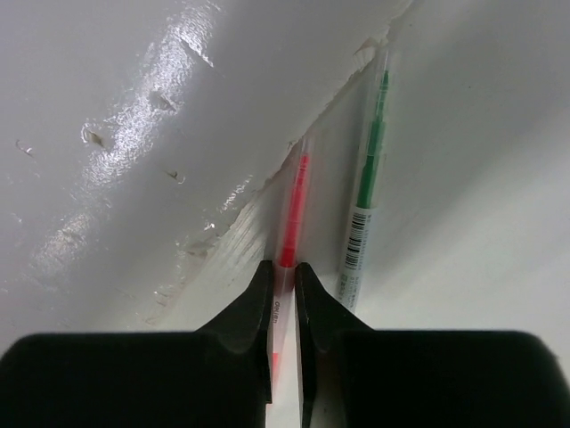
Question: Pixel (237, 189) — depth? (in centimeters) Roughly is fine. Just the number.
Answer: 13

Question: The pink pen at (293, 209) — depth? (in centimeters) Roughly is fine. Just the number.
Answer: 13

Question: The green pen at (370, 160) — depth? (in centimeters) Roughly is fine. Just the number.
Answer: 12

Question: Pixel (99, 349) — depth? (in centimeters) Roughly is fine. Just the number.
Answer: 3

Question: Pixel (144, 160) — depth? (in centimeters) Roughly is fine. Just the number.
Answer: 12

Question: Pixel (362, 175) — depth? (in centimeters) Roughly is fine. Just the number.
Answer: 12

